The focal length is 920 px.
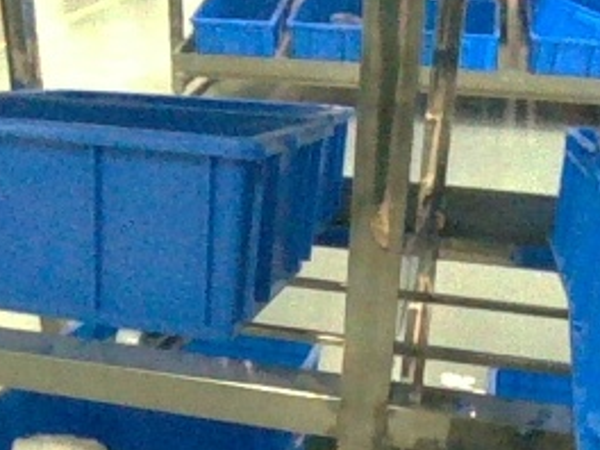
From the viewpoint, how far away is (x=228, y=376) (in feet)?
2.426

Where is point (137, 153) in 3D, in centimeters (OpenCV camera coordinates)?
(-13.2, -5.6, 76.1)

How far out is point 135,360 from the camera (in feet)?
2.485

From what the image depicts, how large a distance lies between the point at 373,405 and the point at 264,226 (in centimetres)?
20.9

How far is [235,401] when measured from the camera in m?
0.731

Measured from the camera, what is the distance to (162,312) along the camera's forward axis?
787mm

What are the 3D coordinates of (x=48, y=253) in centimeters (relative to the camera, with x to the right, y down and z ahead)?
(-21.7, 2.6, 79.7)

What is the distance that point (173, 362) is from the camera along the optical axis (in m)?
0.755

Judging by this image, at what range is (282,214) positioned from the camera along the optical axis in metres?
0.889

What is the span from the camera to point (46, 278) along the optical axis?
0.803 meters

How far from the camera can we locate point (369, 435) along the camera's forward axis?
71.7 cm

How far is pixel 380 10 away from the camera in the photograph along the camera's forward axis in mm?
618

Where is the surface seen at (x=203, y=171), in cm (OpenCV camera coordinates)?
(-7.8, -4.1, 75.2)
